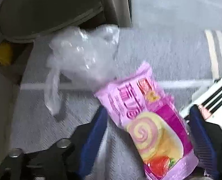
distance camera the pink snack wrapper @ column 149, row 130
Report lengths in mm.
112 millimeters
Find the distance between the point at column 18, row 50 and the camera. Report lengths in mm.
265 millimeters
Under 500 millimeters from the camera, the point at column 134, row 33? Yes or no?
yes
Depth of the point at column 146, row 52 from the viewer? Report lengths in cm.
19.1 centimeters
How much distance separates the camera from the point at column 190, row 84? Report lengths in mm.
167 millimeters
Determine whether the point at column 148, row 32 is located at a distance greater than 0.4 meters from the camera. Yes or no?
no
